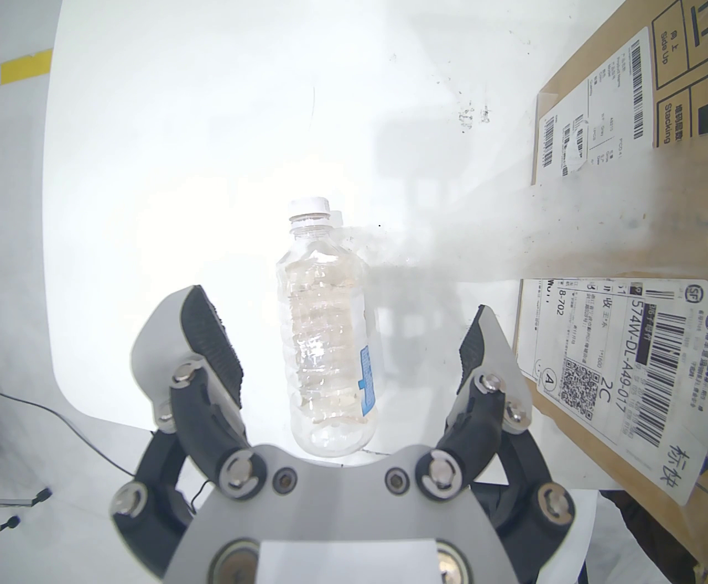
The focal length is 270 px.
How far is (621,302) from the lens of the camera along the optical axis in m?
0.117

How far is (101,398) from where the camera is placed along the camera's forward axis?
0.273 meters

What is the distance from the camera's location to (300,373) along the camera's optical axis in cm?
18.2

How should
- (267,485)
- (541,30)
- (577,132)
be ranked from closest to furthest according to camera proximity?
(267,485), (577,132), (541,30)

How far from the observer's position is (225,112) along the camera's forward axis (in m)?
0.219

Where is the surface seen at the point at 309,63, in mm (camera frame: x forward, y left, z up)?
(207, 28, 188)

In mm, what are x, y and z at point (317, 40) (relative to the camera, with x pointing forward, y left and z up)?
(203, 22, 207)

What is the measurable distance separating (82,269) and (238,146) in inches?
8.11

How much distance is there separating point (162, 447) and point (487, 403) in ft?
0.328

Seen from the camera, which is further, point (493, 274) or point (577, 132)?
point (493, 274)

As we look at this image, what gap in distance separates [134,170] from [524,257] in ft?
1.152

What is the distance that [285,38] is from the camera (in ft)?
0.674

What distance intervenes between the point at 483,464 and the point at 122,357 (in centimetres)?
33.1

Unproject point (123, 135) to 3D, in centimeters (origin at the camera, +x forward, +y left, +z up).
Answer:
(23.0, 20.5, 14.7)

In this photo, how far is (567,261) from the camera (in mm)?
163

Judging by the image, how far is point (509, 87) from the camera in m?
0.193

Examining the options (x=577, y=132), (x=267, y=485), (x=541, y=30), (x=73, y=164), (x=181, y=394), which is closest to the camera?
(x=267, y=485)

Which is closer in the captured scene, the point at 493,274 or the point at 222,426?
the point at 222,426

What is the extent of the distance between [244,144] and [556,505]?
0.279m

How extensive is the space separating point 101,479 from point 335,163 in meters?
1.636

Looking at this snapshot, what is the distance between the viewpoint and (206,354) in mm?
94

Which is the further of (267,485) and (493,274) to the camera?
(493,274)

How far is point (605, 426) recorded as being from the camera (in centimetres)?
12.1
